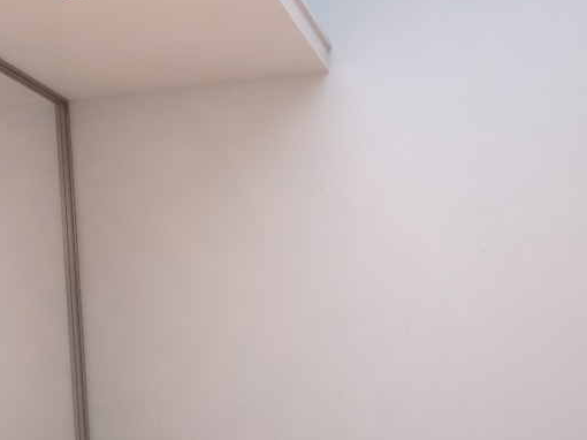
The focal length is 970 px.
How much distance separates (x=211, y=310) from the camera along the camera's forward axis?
4.35m

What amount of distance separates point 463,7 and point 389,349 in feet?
4.97

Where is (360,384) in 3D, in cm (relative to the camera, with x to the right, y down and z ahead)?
(27, 68, 413)

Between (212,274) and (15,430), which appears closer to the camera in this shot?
(15,430)

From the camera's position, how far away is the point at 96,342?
4447 mm

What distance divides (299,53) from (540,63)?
1004mm

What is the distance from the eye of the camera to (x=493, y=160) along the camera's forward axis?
4153 millimetres

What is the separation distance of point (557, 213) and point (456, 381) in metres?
0.83

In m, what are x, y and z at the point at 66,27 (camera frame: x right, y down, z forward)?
(-0.78, -0.67, 3.91)

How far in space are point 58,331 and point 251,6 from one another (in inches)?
60.2

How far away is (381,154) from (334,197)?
0.27 metres

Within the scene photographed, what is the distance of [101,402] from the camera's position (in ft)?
14.4

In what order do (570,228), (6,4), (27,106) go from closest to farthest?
(6,4) → (570,228) → (27,106)

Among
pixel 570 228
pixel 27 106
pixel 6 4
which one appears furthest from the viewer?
pixel 27 106

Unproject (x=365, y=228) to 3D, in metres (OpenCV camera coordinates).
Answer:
(0.29, 0.03, 4.24)

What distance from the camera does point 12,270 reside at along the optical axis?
4042mm

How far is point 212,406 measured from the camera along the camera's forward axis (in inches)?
168

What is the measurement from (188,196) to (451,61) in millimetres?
1253

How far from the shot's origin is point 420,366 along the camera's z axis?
4.07 metres

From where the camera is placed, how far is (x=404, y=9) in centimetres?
437

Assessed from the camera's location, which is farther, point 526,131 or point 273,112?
point 273,112

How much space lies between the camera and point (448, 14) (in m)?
4.32
